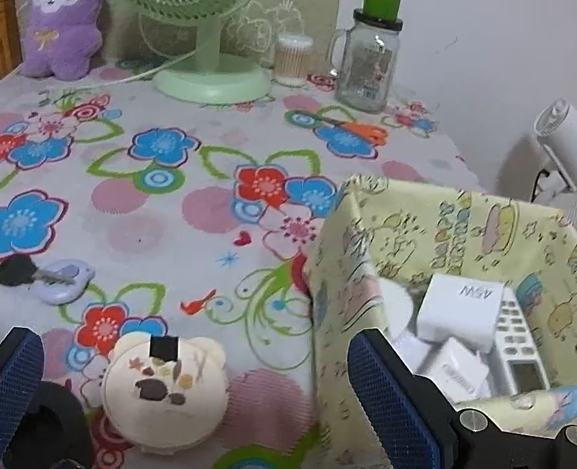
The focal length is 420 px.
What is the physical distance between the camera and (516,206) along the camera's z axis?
0.27 metres

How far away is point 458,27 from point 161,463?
2.500ft

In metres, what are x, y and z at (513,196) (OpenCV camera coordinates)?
(0.545, -0.082, 0.884)

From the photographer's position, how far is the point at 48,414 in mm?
186

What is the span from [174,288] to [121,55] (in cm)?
52.6

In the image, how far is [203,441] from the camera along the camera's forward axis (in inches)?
8.14

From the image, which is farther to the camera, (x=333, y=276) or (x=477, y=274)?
(x=477, y=274)

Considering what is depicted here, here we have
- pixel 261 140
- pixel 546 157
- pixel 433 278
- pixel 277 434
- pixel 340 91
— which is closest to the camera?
pixel 277 434

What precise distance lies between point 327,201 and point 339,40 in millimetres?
389

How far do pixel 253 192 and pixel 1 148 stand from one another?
0.29 meters

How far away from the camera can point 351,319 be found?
19.3 cm

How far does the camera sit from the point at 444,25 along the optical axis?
63.3 centimetres

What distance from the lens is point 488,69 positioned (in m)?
0.69

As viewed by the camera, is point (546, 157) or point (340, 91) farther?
point (546, 157)

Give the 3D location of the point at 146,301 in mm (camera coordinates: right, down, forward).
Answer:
(-97, 47, 272)

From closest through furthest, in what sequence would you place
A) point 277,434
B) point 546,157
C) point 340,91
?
point 277,434, point 340,91, point 546,157

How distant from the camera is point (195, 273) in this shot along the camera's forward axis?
0.984 ft

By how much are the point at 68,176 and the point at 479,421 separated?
39.2cm

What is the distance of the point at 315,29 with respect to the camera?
632 millimetres

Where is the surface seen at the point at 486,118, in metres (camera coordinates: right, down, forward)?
(0.414, -0.224, 0.755)

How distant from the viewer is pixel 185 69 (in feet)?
1.81

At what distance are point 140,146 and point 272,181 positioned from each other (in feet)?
0.49

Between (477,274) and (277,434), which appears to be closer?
(277,434)
